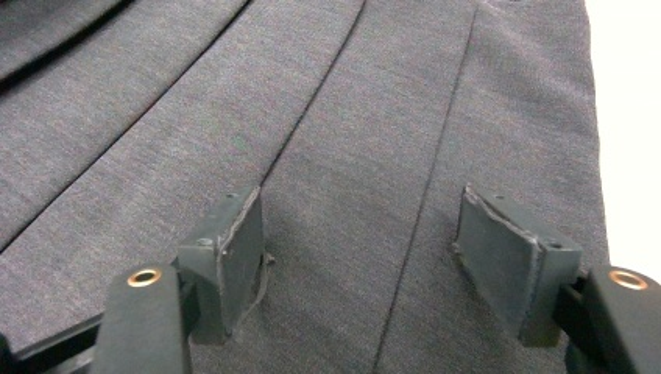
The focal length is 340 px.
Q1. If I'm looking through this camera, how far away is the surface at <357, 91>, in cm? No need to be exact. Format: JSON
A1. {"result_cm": 13}

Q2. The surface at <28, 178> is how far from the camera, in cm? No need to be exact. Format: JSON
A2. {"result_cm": 12}

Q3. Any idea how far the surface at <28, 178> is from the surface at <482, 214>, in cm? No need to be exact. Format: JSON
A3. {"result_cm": 15}

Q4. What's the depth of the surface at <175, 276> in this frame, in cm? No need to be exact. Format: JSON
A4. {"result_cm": 6}

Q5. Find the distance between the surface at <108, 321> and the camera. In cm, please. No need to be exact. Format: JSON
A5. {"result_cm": 5}

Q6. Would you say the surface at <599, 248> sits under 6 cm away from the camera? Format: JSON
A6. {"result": false}

